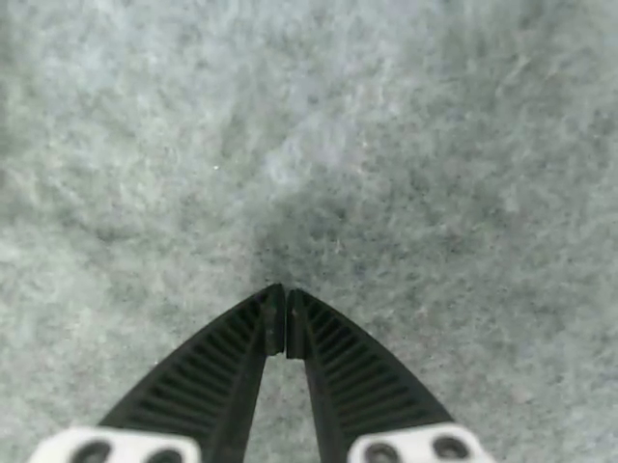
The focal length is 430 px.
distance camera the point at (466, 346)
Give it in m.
Its depth is about 0.129 m.
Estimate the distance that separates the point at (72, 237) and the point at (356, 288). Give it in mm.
About 76 mm.
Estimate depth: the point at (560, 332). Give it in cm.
It's 13.0 cm away.
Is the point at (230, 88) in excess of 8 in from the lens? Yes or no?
No.
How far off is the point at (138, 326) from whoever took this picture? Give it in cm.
Its depth is about 12.0 cm.
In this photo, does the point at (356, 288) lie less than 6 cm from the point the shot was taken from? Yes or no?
No.
